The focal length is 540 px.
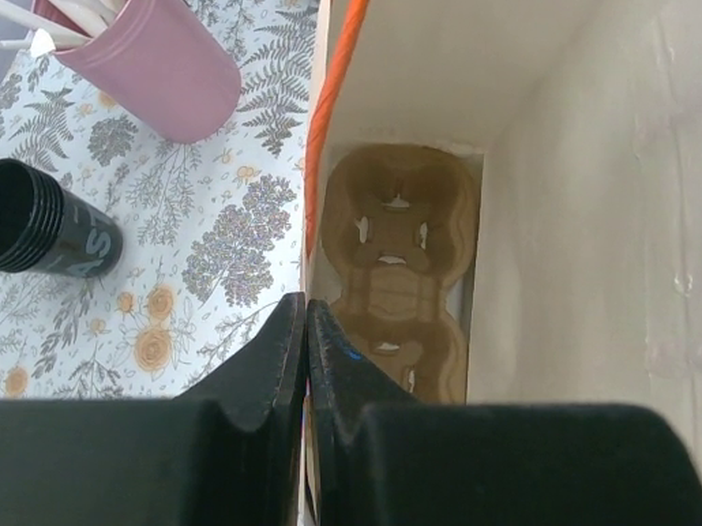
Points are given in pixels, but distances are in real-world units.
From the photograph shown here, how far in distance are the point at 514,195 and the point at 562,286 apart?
0.246 feet

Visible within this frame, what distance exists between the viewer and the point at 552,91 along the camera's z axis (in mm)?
278

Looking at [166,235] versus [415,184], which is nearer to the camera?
[415,184]

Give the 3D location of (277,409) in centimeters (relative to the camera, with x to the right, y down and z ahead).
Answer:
(-1.0, 2.0, 7.4)

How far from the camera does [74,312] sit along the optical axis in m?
0.50

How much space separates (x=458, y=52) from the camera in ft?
0.92

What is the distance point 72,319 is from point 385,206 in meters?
0.33

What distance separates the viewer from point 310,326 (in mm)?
119

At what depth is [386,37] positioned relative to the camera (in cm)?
27.6

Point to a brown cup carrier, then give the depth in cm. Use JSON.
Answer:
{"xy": [397, 260], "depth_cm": 36.7}

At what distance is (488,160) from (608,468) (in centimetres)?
33.9

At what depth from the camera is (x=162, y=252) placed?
1.604 ft

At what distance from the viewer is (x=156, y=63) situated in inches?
16.07

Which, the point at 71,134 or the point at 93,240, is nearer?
the point at 93,240

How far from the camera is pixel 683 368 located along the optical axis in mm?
188

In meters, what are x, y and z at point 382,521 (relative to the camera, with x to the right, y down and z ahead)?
(0.002, 0.015, 0.031)

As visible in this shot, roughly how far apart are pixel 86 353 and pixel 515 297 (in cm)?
39.0

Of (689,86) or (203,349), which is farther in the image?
(203,349)
